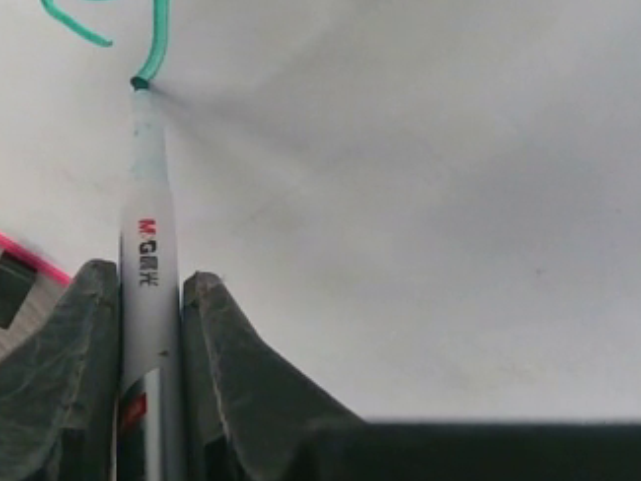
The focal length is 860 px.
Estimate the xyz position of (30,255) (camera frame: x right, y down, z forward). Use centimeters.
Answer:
(-9.3, 0.5, 26.4)

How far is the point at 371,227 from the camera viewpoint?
19.4 centimetres

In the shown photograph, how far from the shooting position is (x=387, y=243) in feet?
0.644

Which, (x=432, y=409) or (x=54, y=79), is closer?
(x=54, y=79)

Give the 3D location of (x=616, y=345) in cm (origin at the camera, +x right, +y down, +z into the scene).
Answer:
(6.2, 2.2, 19.8)

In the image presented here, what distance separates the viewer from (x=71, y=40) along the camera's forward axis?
0.175m

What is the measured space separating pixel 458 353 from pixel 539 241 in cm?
5.2

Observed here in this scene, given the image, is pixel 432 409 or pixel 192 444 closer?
pixel 192 444

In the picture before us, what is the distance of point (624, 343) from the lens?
0.644 feet

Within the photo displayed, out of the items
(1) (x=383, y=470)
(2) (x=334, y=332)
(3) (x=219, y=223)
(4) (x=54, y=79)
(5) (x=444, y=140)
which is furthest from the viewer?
(2) (x=334, y=332)

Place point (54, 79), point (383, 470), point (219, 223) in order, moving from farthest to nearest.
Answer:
point (219, 223) > point (54, 79) > point (383, 470)

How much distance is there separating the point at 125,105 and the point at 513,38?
88 millimetres

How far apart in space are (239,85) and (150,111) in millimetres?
21

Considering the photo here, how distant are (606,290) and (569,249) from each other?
14 mm

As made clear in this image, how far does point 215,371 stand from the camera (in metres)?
0.096

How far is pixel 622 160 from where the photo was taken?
0.156 m

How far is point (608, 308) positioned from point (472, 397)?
2.33 inches

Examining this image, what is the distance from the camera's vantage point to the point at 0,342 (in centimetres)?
29.7

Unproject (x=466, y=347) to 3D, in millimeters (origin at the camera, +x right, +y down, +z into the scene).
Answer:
(34, 26, 219)

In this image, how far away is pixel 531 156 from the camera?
16.1 cm

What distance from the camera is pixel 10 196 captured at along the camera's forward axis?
23.7cm

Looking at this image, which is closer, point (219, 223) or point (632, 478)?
point (632, 478)

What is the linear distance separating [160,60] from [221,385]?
9.8 centimetres
